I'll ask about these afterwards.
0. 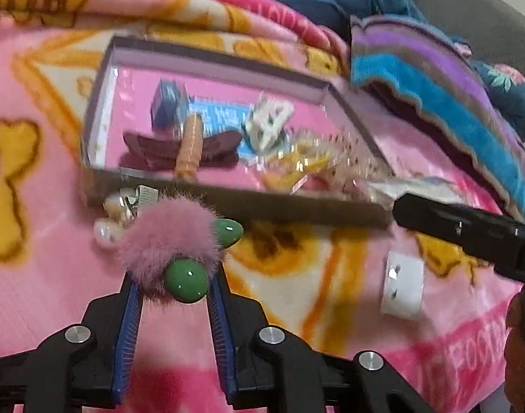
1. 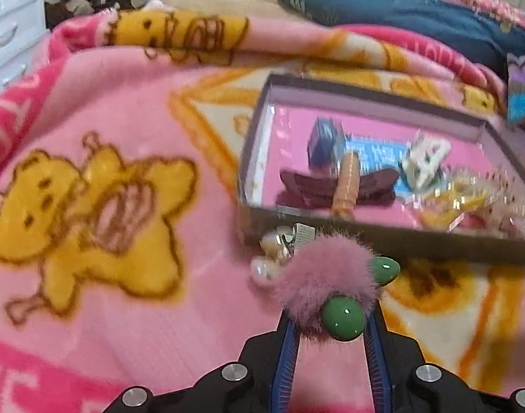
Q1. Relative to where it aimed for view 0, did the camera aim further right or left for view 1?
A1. left

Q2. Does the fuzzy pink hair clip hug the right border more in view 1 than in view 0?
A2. yes

